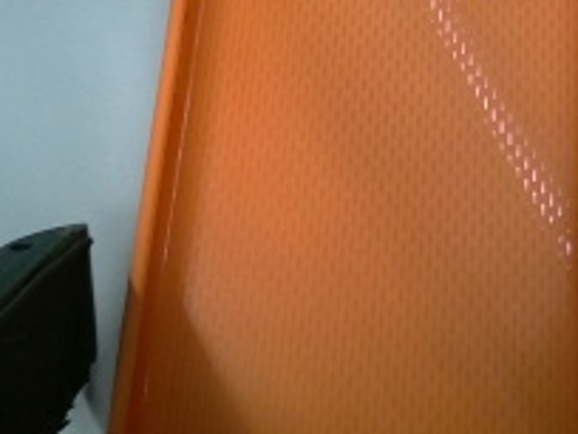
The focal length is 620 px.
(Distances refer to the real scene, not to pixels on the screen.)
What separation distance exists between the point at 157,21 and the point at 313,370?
72 mm

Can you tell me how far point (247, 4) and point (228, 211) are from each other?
4.3cm

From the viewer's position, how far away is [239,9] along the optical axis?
112mm

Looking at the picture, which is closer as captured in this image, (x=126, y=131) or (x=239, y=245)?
(x=239, y=245)

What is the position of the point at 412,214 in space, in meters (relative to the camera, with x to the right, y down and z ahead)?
(0.018, 0.000, 0.091)

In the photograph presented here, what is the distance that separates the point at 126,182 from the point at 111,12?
0.034 metres

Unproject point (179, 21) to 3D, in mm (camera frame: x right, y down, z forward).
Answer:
(-19, -34, 105)

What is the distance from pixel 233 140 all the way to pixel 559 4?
0.064 m

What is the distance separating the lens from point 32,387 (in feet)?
0.234

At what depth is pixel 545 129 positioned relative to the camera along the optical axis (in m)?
0.092

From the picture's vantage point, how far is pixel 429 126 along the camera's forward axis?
0.100 metres

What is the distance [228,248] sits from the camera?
0.294ft

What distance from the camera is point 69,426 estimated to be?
0.091 m

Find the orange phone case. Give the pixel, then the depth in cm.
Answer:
(378, 236), 8.9 cm

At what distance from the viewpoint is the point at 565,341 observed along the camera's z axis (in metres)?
0.084

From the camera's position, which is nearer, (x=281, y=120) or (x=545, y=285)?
(x=545, y=285)

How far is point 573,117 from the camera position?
9.9cm
